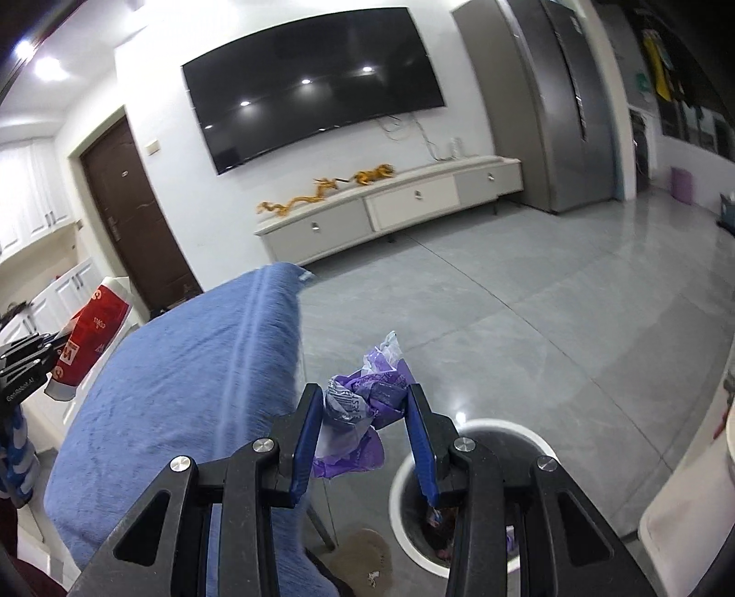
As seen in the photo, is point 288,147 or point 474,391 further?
point 288,147

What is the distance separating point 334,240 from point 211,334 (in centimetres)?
125.2

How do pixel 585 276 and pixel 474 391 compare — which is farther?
pixel 585 276

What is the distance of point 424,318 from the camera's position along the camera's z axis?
1.081 metres

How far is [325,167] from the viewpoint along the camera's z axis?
5.252ft

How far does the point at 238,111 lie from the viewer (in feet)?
3.993

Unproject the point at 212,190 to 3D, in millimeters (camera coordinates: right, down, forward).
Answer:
(-965, -830, 1490)

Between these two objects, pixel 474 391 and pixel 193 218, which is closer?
pixel 474 391

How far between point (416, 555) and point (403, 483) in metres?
0.116

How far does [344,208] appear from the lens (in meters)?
1.507

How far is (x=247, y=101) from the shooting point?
47.22 inches

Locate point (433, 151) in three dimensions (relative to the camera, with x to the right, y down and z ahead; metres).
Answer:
(0.491, -1.187, 1.690)

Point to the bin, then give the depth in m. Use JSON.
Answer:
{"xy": [482, 430], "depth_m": 0.392}

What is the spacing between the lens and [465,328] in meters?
0.969

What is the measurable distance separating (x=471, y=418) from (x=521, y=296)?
23.30 inches

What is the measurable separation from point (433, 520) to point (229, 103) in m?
2.021

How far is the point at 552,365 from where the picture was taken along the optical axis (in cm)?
71.0

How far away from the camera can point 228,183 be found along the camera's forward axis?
1.494m
